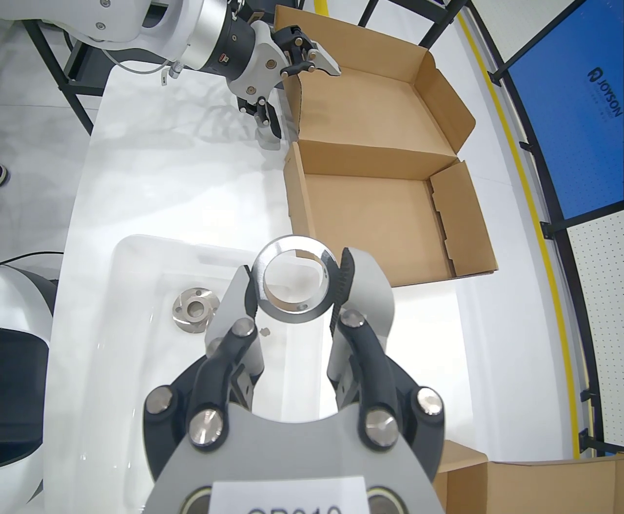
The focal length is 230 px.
The estimated depth of pixel [535, 56] from the camera is 157.5 centimeters.
Between pixel [401, 75] and pixel [474, 267], the more distant from the lens is pixel [401, 75].
Pixel [474, 267] and pixel [342, 180] are 26.9 centimeters apart.
The scene depth at pixel [342, 180] is 41.0 centimeters.
In this image, the depth of pixel [392, 105] is roughly 41.6 centimeters.
Pixel [365, 158] has a depth from the camera of 38.7 centimeters.
